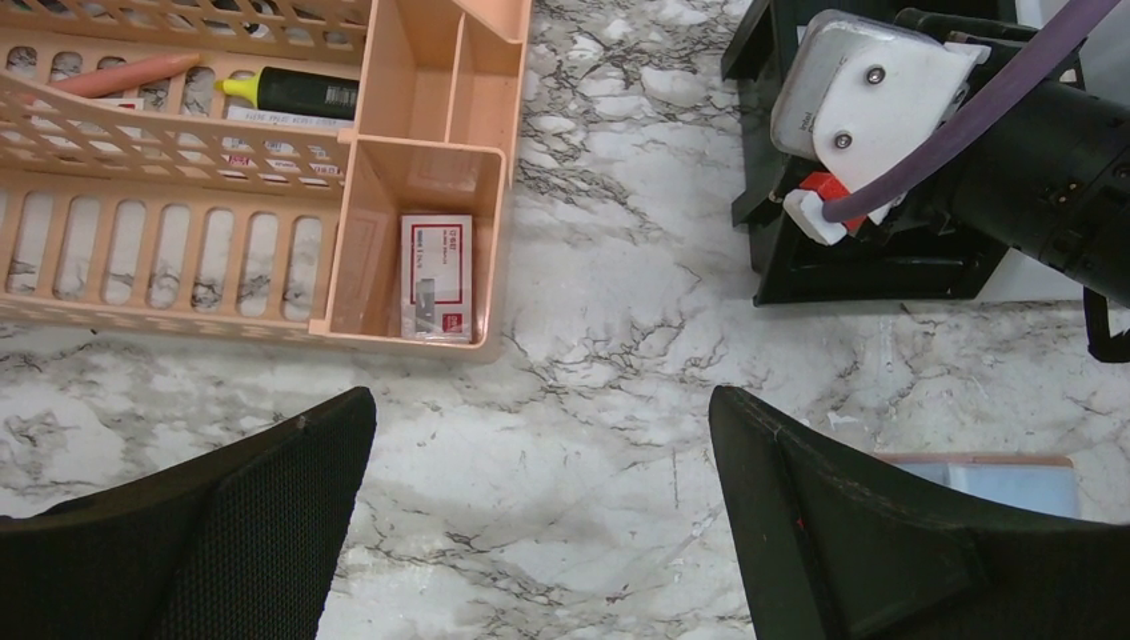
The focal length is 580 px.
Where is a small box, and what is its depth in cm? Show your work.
Position in the image: (437, 319)
Edges: (403, 278), (471, 278)
Apparent size = 471 - 403 = 68 px
Actual size ~ 3.5 cm
Distance from the camera = focal length * actual size / apparent size = 580 * 3.5 / 68 = 29.9 cm
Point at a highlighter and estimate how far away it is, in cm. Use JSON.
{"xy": [292, 92], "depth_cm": 30.7}
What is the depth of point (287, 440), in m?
0.103
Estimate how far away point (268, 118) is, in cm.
30.4
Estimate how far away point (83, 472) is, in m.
0.296
